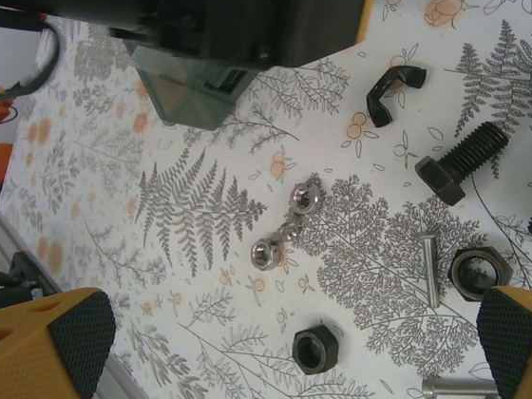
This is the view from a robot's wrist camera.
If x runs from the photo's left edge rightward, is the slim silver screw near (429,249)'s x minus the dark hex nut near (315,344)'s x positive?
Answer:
yes
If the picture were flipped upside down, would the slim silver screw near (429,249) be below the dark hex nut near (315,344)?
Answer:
yes
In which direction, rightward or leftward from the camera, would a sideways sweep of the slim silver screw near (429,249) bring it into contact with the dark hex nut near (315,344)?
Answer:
leftward
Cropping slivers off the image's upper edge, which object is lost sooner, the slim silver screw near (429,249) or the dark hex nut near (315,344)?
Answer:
the slim silver screw
